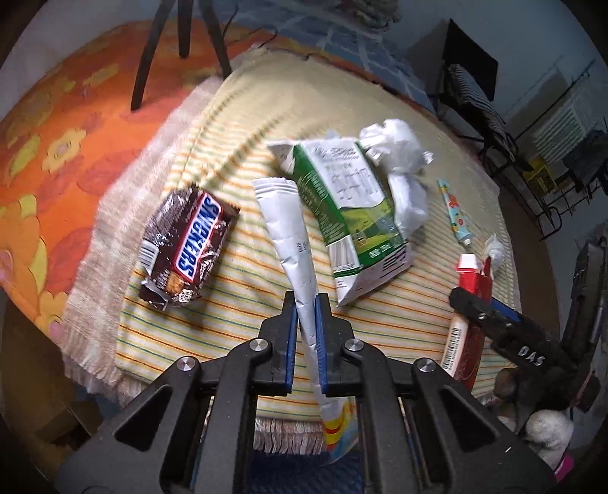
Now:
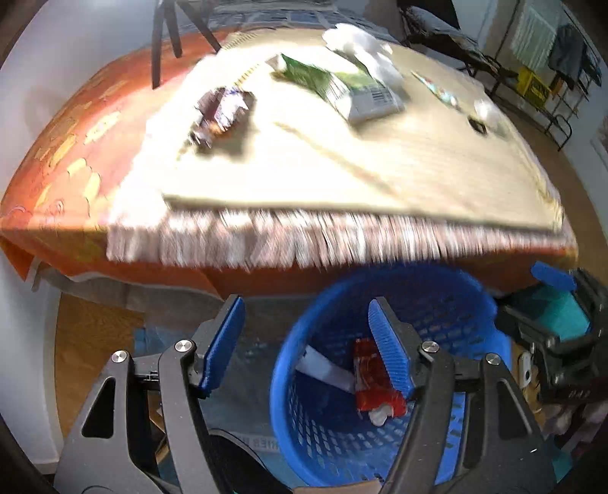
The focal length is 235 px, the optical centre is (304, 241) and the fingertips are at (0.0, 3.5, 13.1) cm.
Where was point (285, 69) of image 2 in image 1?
[291, 172]
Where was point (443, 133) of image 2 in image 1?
[439, 305]
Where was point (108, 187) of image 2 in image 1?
[55, 286]
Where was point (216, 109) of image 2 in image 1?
[180, 245]
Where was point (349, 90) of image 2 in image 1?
[358, 260]
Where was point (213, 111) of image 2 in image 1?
[175, 249]
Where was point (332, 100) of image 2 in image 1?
[332, 262]
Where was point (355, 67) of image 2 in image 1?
[379, 194]
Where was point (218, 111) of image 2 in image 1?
[183, 249]
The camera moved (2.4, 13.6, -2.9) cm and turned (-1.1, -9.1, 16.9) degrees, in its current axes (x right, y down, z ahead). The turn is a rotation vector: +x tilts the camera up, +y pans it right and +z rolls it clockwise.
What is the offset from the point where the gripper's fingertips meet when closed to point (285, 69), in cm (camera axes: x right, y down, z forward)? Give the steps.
Match in image 1: (291, 172)
Lens distortion: too large to triangulate
Depth by eye ≈ 21.6 cm
Right of the camera ≈ -2.2 cm
Down from the camera ≈ -19.8 cm
Offset = (right, down, depth) - fingertips = (-2.2, -19.8, 21.6) - (0.0, 3.5, 13.1) = (-2.2, -23.3, 8.5) cm
Would closing now pinch that exact spot? no
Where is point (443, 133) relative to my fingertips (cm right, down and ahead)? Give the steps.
Match in image 1: (439, 305)
Lens distortion: too large to triangulate
Depth by eye ≈ 21.2 cm
Right of the camera ≈ 15.8 cm
Down from the camera ≈ -12.2 cm
Offset = (right, down, depth) - fingertips = (15.8, -12.2, 21.2) - (0.0, 3.5, 13.1) = (15.8, -15.7, 8.1) cm
Would closing now pinch that exact spot? no
